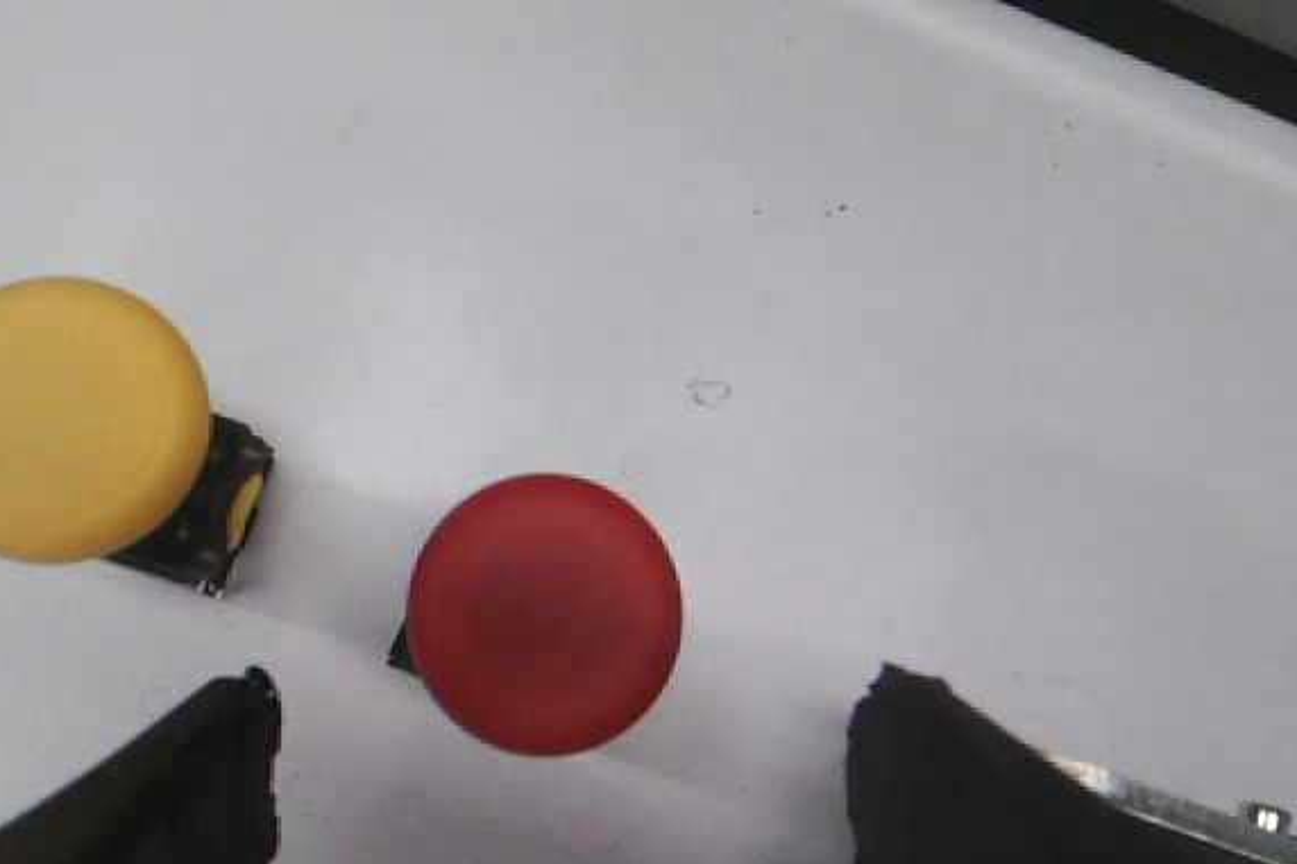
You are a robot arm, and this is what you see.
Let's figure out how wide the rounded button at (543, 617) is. ~4 centimeters
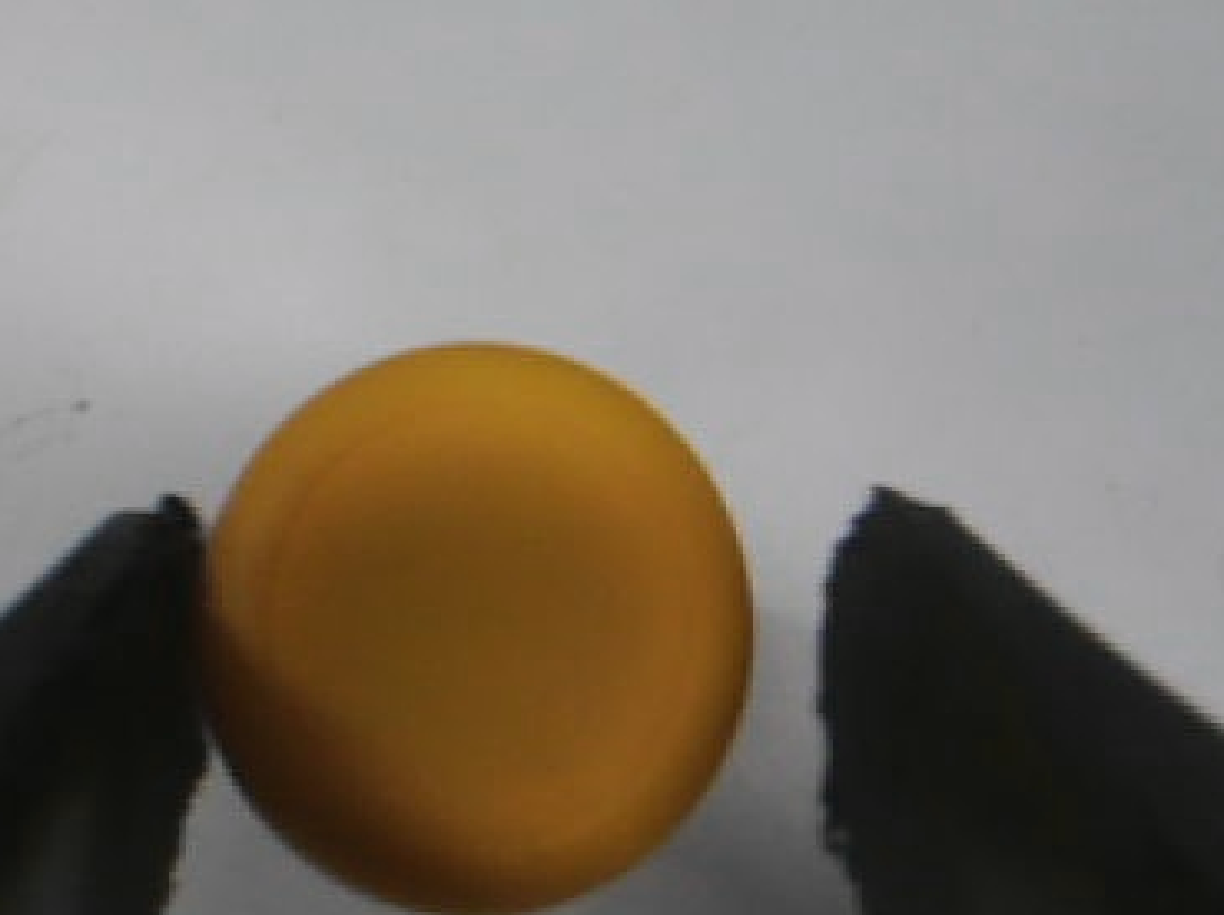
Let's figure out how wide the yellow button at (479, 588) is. ~4 centimeters
